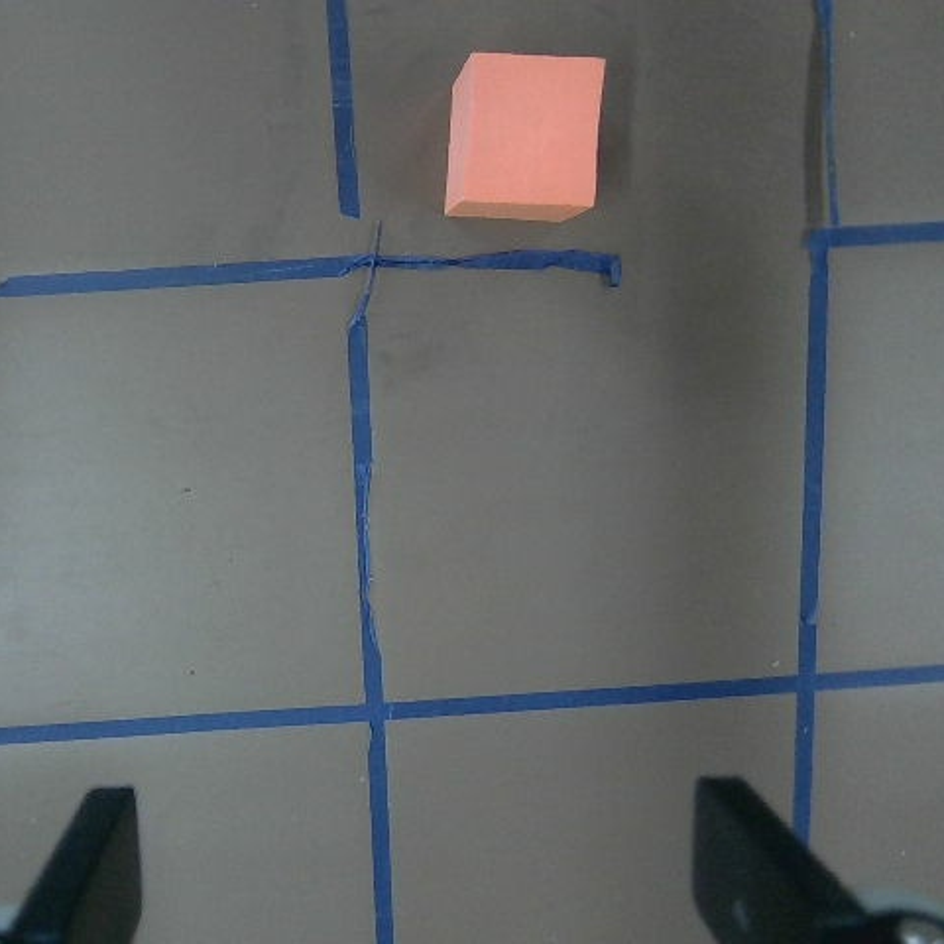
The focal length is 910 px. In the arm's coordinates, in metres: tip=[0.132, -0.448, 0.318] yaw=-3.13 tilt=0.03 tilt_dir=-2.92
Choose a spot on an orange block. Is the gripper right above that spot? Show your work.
Orange block: at (524, 109)
Going straight down, the gripper lands at: (354, 524)
Error right in the picture ~ 0.077 m
Error up in the picture ~ 0.190 m
Picture right, in the arm's axes = (cos(yaw), sin(yaw)) = (cos(-3.13), sin(-3.13)) = (-1.000, -0.012)
Picture up, in the arm's axes = (-sin(yaw), cos(yaw)) = (0.012, -1.000)
Move = error right * picture right + error up * picture up = 0.077 * (-1.000, -0.012) + 0.190 * (0.012, -1.000) = (-0.075, -0.191) m
New position = tip + move = (0.132, -0.448) + (-0.075, -0.191) = (0.057, -0.639) m
Distance to move = sqrt((-0.075)**2 + (-0.191)**2) = 0.205 m
Lined up (within 0.02 m)? 0.205 >= 0.02, so no
